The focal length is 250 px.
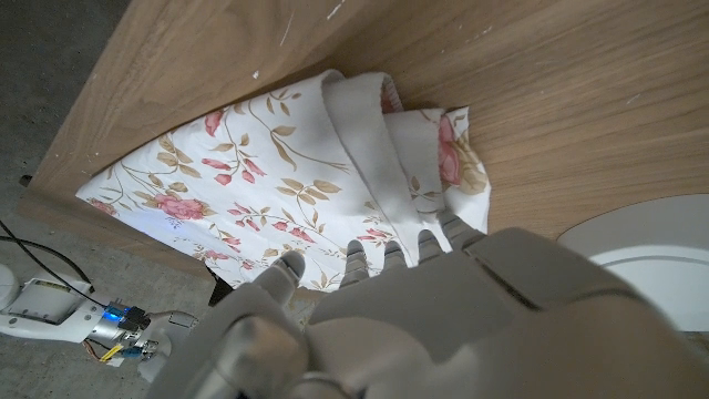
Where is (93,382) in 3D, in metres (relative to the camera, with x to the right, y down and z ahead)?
(-0.833, 0.529, 0.804)

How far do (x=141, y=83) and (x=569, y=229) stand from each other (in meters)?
0.419

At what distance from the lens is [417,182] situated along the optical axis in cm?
19.0

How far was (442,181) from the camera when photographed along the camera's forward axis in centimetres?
18.6

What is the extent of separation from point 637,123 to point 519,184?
0.249 ft

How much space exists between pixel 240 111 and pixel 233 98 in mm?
22

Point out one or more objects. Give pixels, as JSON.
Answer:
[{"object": "disc", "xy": [648, 249]}]

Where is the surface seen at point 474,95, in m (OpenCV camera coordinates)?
(0.080, -0.065, 0.157)

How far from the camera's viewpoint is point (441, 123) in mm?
165

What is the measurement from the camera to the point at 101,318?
44.6cm

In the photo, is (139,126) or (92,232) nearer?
(139,126)

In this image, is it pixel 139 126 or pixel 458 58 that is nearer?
pixel 458 58

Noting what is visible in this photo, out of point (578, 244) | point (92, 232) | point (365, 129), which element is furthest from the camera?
point (92, 232)

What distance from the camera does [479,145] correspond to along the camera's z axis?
189 mm

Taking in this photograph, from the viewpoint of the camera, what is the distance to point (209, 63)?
176 millimetres

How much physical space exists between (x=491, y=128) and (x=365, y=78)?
0.096m

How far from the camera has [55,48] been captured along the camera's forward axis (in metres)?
0.749

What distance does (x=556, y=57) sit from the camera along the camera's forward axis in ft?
0.426
